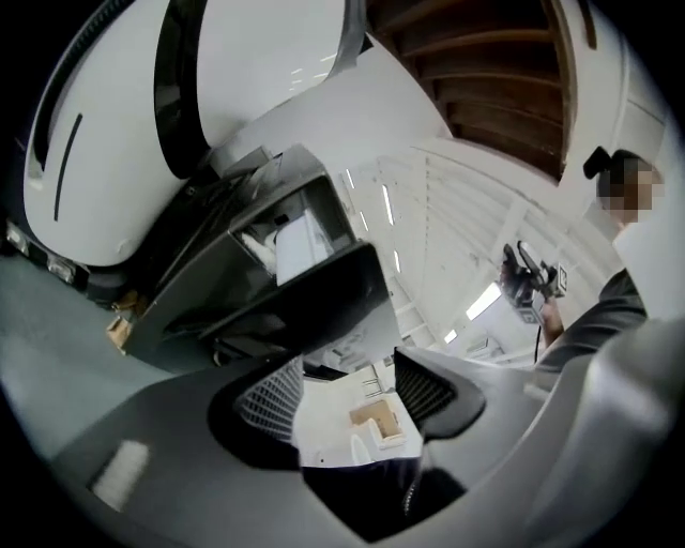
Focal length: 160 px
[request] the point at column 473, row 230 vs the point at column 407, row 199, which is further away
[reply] point at column 407, row 199
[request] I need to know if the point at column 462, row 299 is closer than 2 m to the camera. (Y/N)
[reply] N
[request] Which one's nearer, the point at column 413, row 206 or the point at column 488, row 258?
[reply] point at column 488, row 258
